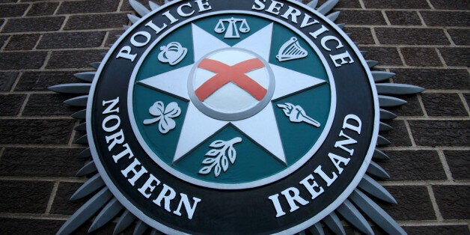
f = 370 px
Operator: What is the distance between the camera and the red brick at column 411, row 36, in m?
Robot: 1.142
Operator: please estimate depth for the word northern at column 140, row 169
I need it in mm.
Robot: 889
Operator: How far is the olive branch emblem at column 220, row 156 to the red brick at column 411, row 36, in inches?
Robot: 28.5
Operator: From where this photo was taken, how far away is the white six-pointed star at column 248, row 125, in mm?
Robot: 923
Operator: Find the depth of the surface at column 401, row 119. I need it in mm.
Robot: 994
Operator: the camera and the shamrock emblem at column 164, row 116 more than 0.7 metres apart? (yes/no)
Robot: yes
